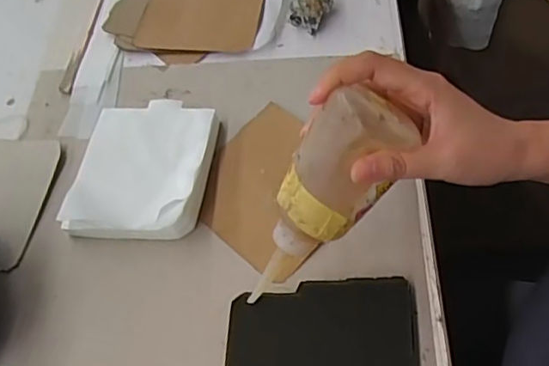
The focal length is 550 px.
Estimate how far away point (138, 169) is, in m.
0.463
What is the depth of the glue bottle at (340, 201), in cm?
36.1
